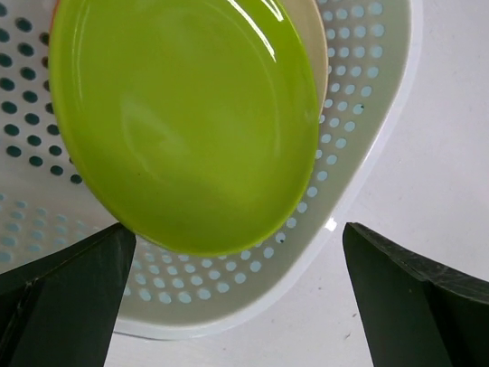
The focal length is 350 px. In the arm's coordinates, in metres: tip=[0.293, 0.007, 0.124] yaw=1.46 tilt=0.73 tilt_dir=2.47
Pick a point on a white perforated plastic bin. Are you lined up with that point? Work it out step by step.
White perforated plastic bin: pixel (26, 204)
Going straight down, the gripper lands at: (199, 196)
Offset right in the picture ≈ -0.088 m
Offset up in the picture ≈ -0.005 m
Picture right, in the arm's axes = (cos(yaw), sin(yaw)) = (cos(1.46), sin(1.46)) = (0.111, 0.994)
Picture up, in the arm's axes = (-sin(yaw), cos(yaw)) = (-0.994, 0.111)
Move = offset right × picture right + offset up × picture up = -0.088 × (0.111, 0.994) + (-0.005) × (-0.994, 0.111) = (-0.005, -0.088) m
Goal = tip + move = (0.293, 0.007) + (-0.005, -0.088) = (0.288, -0.081) m
Length of the move = √((-0.005)² + (-0.088)²) = 0.088 m
Lined up (within 0.02 m)? 0.088 ≥ 0.02, so no
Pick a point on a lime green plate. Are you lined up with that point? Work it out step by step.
Lime green plate: pixel (183, 86)
Going straight down, the gripper lands at: (199, 196)
Offset right in the picture ≈ -0.003 m
Offset up in the picture ≈ 0.059 m
Picture right, in the arm's axes = (cos(yaw), sin(yaw)) = (cos(1.46), sin(1.46)) = (0.111, 0.994)
Picture up, in the arm's axes = (-sin(yaw), cos(yaw)) = (-0.994, 0.111)
Move = offset right × picture right + offset up × picture up = -0.003 × (0.111, 0.994) + 0.059 × (-0.994, 0.111) = (-0.059, 0.004) m
Goal = tip + move = (0.293, 0.007) + (-0.059, 0.004) = (0.234, 0.011) m
Length of the move = √((-0.059)² + 0.004²) = 0.059 m
Lined up (within 0.02 m)? 0.059 ≥ 0.02, so no
